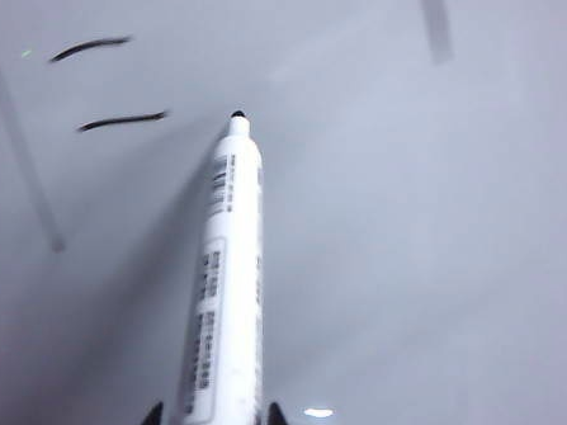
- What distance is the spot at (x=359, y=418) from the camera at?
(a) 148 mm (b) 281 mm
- b
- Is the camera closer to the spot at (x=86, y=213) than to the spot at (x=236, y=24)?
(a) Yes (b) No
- b
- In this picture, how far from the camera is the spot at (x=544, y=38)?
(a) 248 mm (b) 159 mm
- b
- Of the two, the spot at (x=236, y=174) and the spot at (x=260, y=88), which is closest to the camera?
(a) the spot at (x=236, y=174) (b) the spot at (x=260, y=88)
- a
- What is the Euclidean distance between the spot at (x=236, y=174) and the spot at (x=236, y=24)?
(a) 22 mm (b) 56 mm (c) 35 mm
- b
